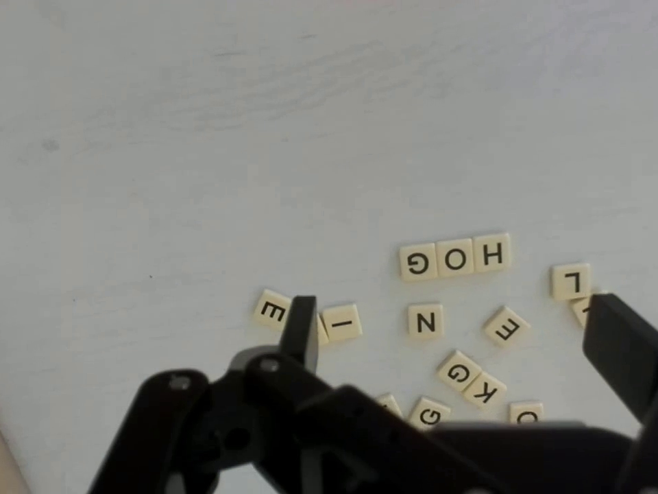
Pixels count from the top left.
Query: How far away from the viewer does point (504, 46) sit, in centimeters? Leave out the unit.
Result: 22
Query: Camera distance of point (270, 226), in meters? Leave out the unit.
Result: 0.26
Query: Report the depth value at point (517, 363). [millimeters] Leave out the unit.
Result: 275
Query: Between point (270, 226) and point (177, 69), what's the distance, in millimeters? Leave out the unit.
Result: 84
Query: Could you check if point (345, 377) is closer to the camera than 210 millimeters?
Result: no
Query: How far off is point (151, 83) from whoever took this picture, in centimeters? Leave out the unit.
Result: 24
